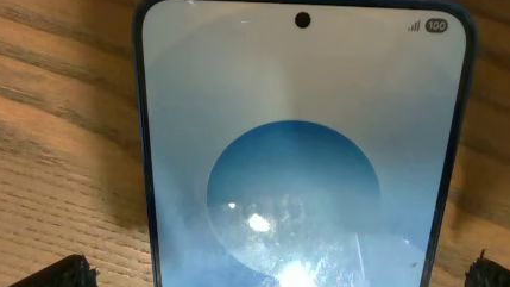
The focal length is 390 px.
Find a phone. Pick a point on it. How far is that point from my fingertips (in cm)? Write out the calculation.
Where the fingertips would meet: at (278, 279), depth ≈ 9.5 cm
Phone: at (304, 87), depth ≈ 8.9 cm
Forward = object depth - fingertip depth = 8.9 - 9.5 = -0.6 cm
Right of the fingertips ≈ 0.6 cm
Down from the fingertips ≈ -4.6 cm
Total distance = sqrt(forward^2 + right^2 + down^2) = sqrt((-0.6)^2 + 0.6^2 + (-4.6)^2) = 4.7 cm
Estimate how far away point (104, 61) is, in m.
0.097
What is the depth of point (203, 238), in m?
0.102
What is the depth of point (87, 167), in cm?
10.6
